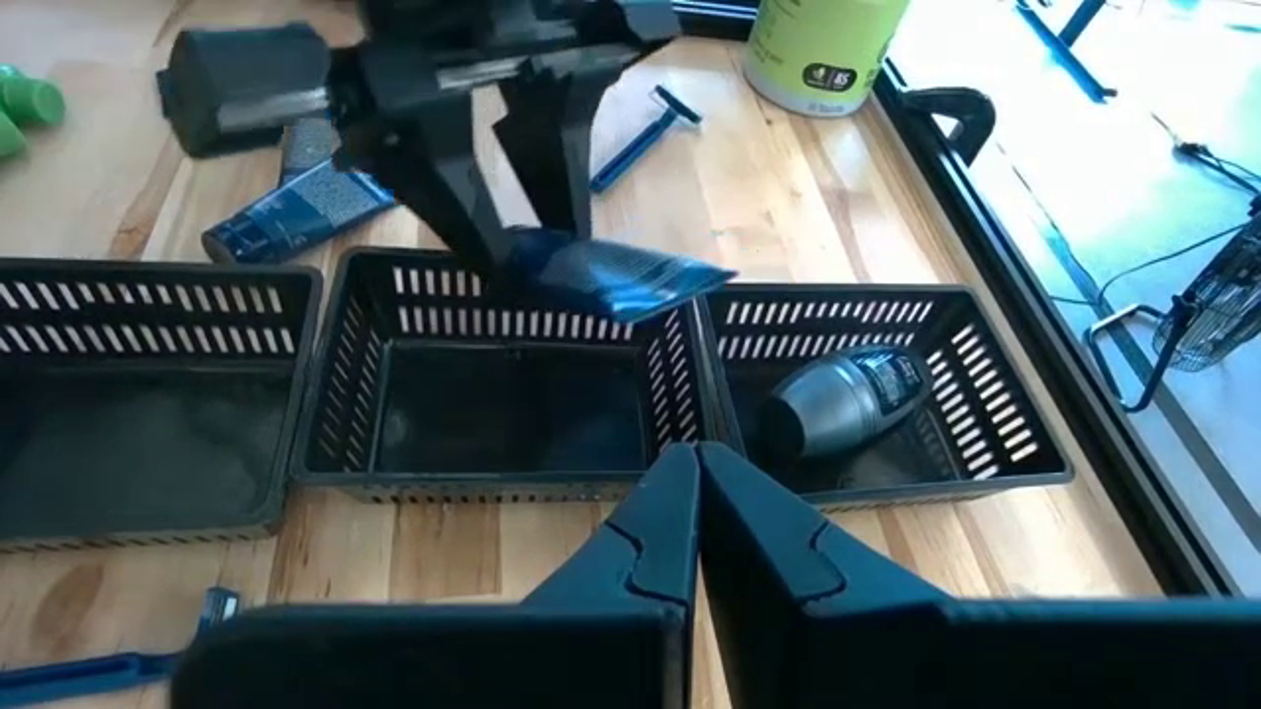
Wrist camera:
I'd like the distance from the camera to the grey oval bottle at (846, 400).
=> Roughly 28.9cm
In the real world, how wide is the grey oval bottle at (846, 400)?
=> Roughly 4.4cm
